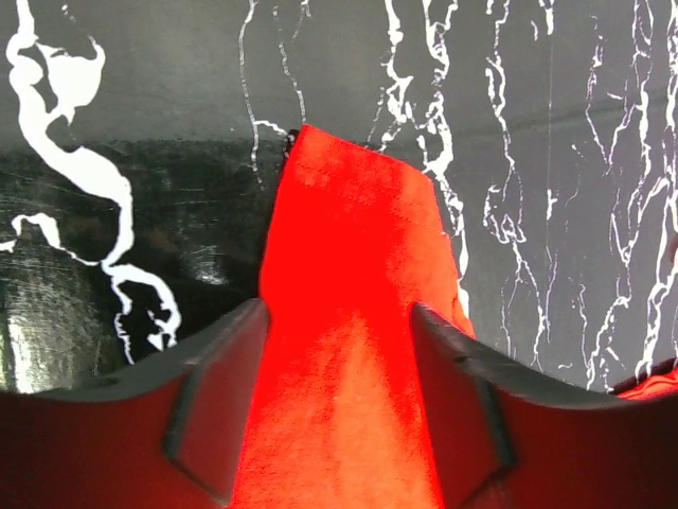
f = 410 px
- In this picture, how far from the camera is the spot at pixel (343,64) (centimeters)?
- 15.7 cm
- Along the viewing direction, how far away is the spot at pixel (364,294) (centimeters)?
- 16.0 cm
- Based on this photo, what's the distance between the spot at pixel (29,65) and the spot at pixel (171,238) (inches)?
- 2.4 in
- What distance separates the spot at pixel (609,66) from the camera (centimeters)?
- 23.5 cm
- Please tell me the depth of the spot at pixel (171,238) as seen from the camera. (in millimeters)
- 136 mm
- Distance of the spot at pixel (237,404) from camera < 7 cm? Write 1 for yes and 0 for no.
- 0
